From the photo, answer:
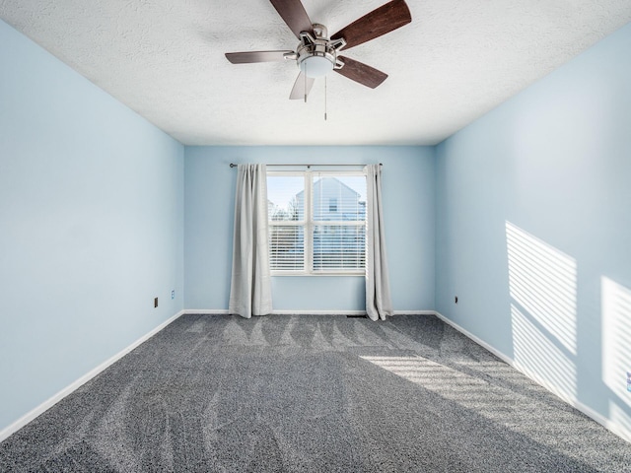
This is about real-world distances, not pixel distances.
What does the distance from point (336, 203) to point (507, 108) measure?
2.18 meters

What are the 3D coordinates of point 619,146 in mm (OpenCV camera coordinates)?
(1787, -530, 1717)

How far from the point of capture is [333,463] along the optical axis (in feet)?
4.95

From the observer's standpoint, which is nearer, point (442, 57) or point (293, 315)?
point (442, 57)

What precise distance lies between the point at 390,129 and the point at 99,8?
277 cm

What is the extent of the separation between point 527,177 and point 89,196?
3.59 meters

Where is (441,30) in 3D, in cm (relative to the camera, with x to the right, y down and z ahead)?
(75, -123, 174)

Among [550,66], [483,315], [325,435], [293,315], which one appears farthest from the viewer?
[293,315]

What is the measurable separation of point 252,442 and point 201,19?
242 centimetres

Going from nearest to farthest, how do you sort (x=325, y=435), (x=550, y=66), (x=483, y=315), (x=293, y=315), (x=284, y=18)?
(x=284, y=18)
(x=325, y=435)
(x=550, y=66)
(x=483, y=315)
(x=293, y=315)

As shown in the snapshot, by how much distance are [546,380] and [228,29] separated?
3293 millimetres

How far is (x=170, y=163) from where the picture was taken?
3.72m

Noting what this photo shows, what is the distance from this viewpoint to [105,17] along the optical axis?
5.39 feet

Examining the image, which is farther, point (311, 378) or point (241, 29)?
point (311, 378)

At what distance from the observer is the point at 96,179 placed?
243 cm

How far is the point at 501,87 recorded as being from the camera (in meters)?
2.40

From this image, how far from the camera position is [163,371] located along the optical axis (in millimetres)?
2475

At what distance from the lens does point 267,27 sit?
1.72 m

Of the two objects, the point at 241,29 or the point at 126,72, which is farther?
the point at 126,72

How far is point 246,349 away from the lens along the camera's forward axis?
296 cm

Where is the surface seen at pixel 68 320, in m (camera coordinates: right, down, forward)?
(-1.82, 0.62, 2.15)

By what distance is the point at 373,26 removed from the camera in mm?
1454

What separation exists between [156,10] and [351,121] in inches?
79.9
